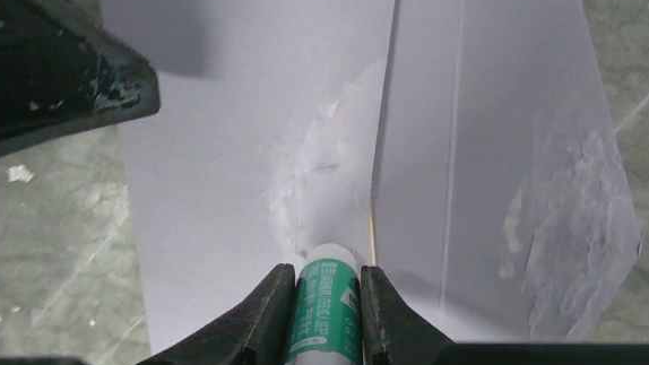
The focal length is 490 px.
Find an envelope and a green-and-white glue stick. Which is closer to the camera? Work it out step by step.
Envelope: pixel (234, 93), depth ≈ 15.7 cm
Green-and-white glue stick: pixel (321, 337), depth ≈ 10.9 cm
Comparison: 10.9 < 15.7
Closer: green-and-white glue stick
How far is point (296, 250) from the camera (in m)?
0.174
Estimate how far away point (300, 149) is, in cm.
16.3
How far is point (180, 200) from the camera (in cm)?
17.0
